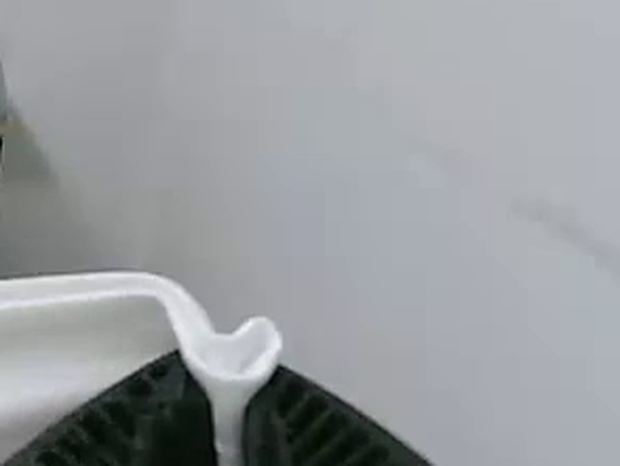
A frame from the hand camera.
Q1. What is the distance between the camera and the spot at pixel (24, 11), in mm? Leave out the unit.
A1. 1634

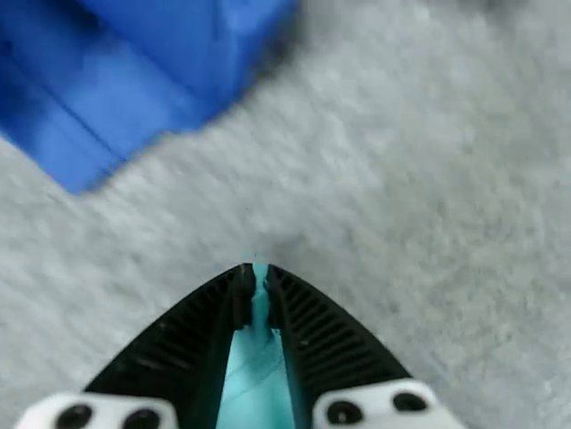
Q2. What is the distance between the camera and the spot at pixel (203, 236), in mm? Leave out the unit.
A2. 139

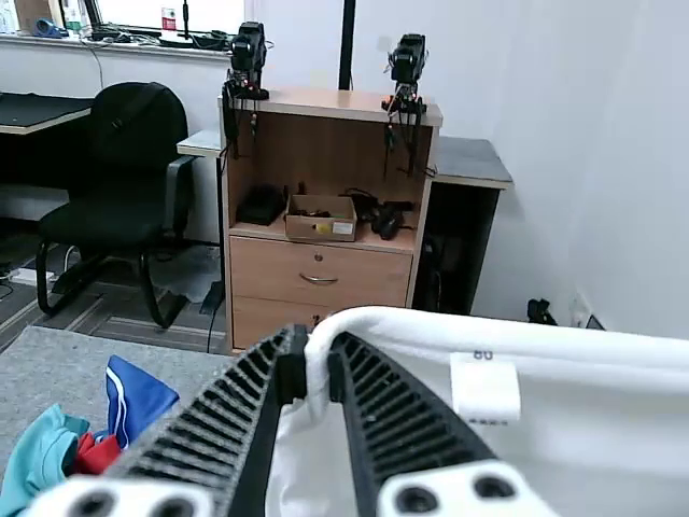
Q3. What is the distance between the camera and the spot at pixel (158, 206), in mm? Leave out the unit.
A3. 1913

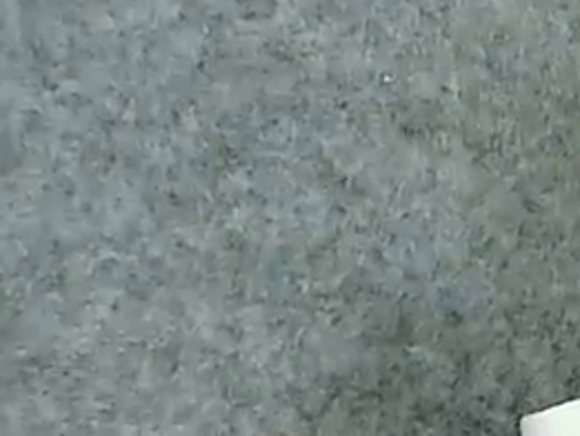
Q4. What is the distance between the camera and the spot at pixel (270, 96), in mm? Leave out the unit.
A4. 173

